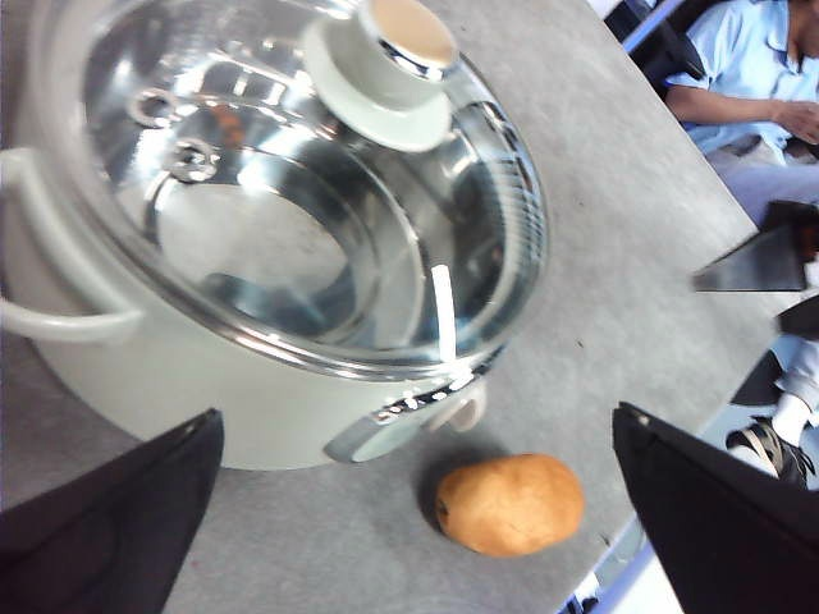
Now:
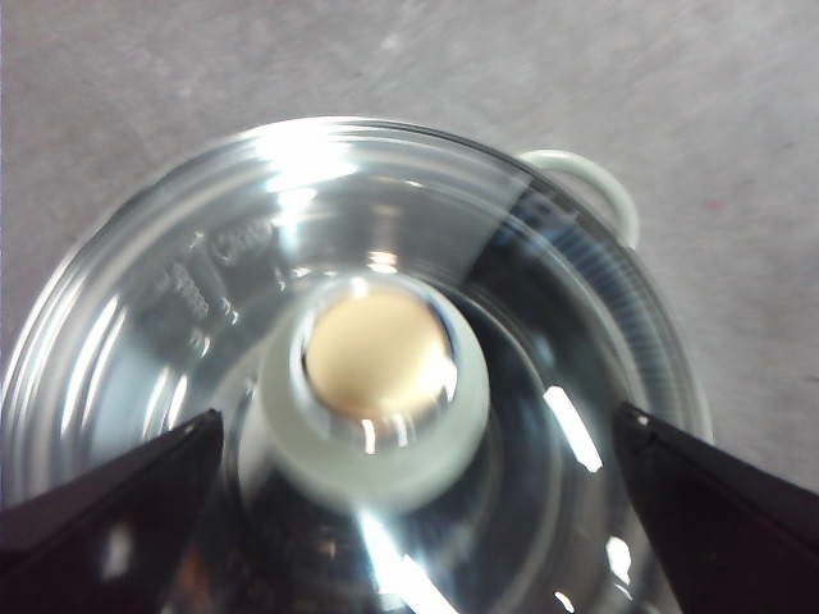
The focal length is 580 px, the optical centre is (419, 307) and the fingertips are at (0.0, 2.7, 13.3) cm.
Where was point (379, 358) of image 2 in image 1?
[415, 32]
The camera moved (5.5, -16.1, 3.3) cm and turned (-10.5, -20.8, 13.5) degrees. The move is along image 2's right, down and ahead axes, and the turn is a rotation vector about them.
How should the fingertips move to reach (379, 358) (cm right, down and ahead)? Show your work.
Same point in image 1: (415, 32)
Lens distortion: small
Without the rotation = (415, 32) rotated by (10.5, 20.8, -13.5) degrees = (554, -147)
Parallax in y = -147 - 358 = -505 px
Pixels from centre = -147 - 307 = -454 px
Depth = (focal length * move down - pixels from centre * move ahead) / parallax = (580 * (-16.1) - (-454) * 3.3) / (-505) = (-9338 - (-1498.2)) / (-505) = -7839.8 / (-505) = 15.5 cm
Right of the camera = (x - centre x) * depth / focal length = (379 - 419) * 15.5 / 580 = -1.1 cm
Down from the camera = (y - centre y) * depth / focal length = (358 - 307) * 15.5 / 580 = 1.4 cm
Offset = (right, down, depth) - fingertips = (-1.1, 1.4, 15.5) - (0.0, 2.7, 13.3) = (-1.1, -1.3, 2.2) cm
Between the fingers? no
